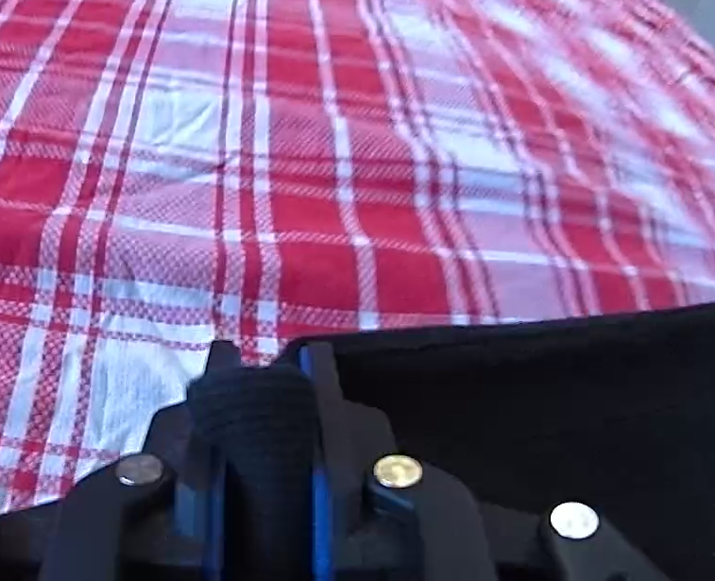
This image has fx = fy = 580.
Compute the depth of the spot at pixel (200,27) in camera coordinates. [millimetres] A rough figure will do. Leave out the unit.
337
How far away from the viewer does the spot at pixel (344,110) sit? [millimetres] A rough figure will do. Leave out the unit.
320
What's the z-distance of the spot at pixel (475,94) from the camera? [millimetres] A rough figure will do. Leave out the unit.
378
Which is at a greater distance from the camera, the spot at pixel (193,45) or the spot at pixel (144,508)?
spot at pixel (193,45)
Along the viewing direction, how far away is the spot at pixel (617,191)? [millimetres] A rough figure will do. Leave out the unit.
366
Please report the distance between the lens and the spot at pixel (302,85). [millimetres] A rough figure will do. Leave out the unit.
324
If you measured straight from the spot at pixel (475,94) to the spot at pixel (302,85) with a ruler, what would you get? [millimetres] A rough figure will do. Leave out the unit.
128
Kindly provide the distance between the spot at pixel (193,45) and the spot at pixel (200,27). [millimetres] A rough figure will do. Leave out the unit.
27
